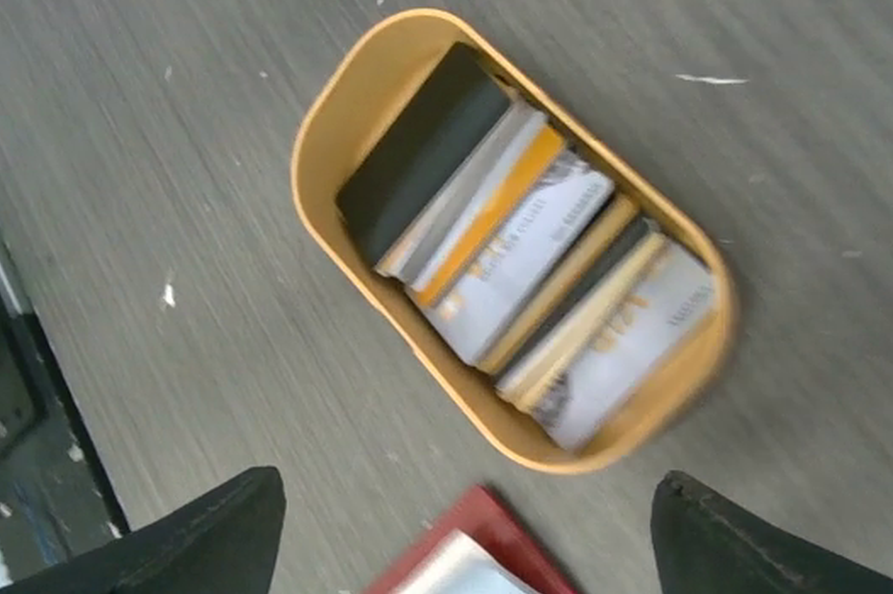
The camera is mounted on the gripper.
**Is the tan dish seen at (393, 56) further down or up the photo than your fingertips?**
up

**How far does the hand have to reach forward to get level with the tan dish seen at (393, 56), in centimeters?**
21.4

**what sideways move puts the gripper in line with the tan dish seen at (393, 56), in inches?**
left: 1.2

